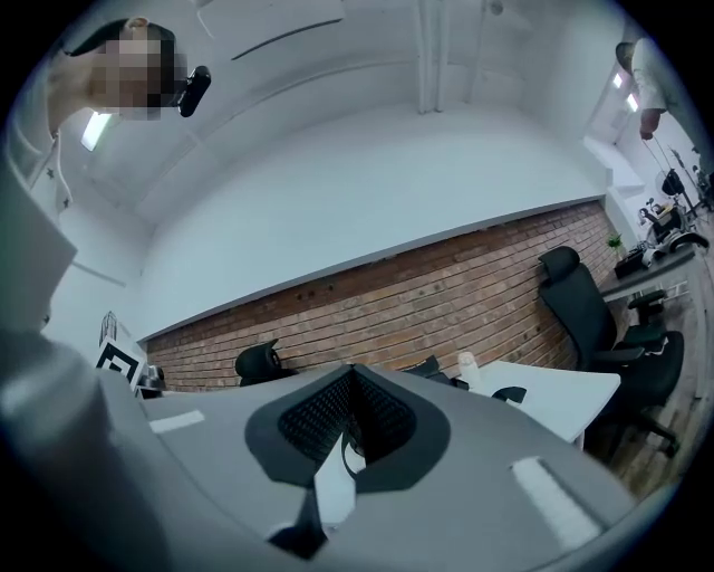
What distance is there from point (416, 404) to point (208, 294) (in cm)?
127.9

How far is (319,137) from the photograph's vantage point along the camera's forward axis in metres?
1.00

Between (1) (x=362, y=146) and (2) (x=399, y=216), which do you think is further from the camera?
(1) (x=362, y=146)

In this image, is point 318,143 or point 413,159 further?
point 318,143

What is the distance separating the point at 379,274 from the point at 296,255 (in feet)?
1.43

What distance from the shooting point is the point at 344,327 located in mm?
809

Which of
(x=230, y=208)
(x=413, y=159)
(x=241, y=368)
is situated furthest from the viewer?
(x=230, y=208)

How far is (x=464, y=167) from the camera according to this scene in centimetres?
77.6

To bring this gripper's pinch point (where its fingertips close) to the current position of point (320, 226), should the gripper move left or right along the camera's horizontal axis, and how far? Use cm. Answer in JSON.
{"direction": "left", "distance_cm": 18.2}

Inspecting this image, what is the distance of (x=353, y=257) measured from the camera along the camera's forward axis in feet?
2.46

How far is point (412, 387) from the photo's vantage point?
0.08 meters

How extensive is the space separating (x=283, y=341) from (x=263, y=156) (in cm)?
142.7

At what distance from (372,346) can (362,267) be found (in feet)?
1.32

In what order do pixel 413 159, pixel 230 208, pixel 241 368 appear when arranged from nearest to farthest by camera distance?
pixel 241 368 → pixel 413 159 → pixel 230 208

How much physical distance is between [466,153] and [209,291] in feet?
6.20

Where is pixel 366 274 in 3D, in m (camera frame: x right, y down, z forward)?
(0.047, -0.063, 0.862)

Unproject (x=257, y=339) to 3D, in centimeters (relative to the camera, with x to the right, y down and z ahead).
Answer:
(-59.1, 31.0, 88.2)

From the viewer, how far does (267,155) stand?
3.492 ft

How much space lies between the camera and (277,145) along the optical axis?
105.4 cm

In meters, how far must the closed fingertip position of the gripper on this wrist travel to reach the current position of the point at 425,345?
0.72

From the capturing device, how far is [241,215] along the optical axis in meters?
0.97

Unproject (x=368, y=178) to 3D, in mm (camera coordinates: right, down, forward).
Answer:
(64, -615, 858)

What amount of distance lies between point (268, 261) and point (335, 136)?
105.9 cm

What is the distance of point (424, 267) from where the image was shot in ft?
2.66

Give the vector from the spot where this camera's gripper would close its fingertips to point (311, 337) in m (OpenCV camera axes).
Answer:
(-0.227, 0.212, 0.720)

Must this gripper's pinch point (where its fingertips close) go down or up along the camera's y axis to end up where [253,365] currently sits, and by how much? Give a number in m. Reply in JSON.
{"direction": "down", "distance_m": 0.306}

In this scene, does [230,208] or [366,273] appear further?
[230,208]
